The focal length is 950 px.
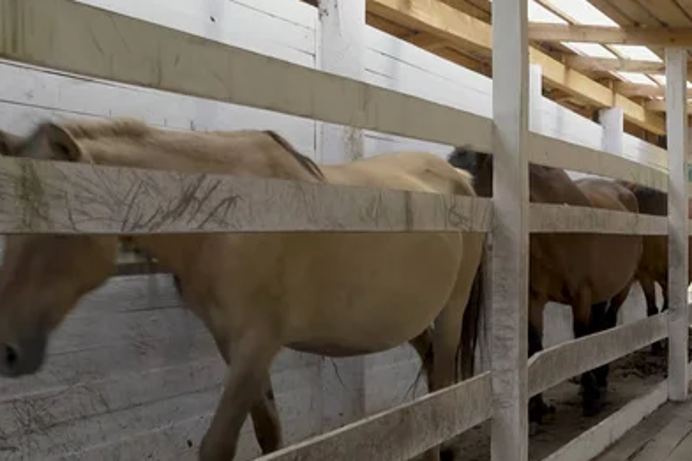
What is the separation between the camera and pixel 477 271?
4.28 m

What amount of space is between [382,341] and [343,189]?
4.48ft

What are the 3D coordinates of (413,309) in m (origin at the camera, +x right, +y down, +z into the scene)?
(0.25, 0.29, 3.47)

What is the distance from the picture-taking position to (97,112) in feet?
10.7

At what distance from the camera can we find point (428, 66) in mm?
5948

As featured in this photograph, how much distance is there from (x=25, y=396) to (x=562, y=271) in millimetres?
3507

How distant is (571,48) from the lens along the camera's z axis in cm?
805

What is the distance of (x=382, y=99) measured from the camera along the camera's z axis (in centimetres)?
241

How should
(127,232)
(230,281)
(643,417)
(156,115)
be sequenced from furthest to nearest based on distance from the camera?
(643,417) → (156,115) → (230,281) → (127,232)

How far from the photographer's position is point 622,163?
452 centimetres

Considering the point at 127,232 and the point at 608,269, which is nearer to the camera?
the point at 127,232

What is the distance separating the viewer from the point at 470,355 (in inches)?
164

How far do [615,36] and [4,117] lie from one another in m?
4.67

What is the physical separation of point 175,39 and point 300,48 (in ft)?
9.62

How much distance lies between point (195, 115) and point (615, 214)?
1916 millimetres

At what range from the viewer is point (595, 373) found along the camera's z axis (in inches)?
231

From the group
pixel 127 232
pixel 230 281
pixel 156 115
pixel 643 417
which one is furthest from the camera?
pixel 643 417

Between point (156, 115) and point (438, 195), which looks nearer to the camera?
point (438, 195)

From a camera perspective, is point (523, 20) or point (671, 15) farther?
point (671, 15)

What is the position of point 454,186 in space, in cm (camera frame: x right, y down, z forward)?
(46, -19, 405)

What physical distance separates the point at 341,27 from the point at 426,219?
2.40 metres

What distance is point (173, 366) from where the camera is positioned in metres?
3.54

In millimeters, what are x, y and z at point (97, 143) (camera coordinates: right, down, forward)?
(-594, -207, 2288)
